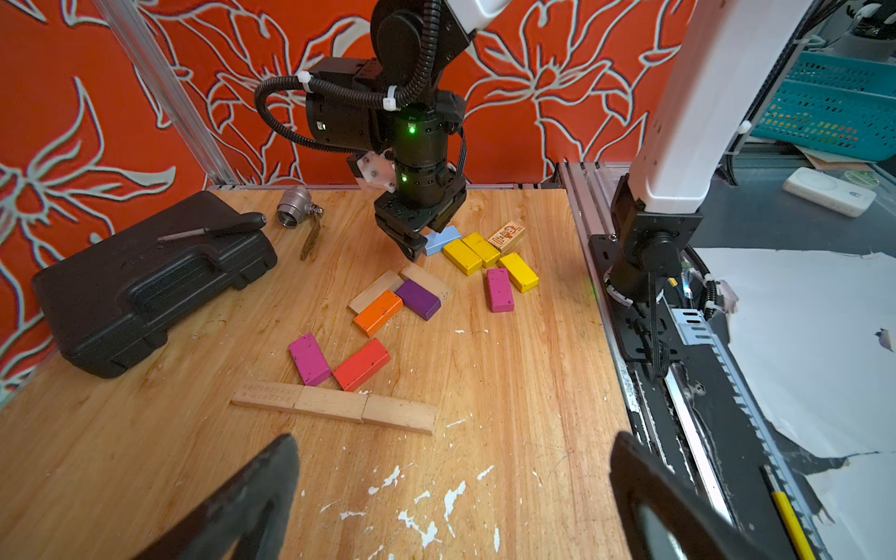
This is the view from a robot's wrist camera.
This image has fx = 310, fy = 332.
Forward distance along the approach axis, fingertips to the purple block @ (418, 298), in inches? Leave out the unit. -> 11.8
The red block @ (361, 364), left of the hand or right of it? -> left
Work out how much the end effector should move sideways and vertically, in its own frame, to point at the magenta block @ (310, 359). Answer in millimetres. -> left: 170, down: 169
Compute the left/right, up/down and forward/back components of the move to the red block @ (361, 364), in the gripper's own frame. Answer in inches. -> left: 4.2, down: 6.6, forward: 8.6
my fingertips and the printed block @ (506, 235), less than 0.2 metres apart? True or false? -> false
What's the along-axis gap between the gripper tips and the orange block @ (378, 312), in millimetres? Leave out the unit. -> 282
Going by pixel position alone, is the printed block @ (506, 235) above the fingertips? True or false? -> true
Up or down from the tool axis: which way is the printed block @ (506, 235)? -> down
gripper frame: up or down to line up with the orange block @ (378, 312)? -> down
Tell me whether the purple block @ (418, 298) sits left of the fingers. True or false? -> true
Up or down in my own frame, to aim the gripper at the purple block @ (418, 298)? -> down
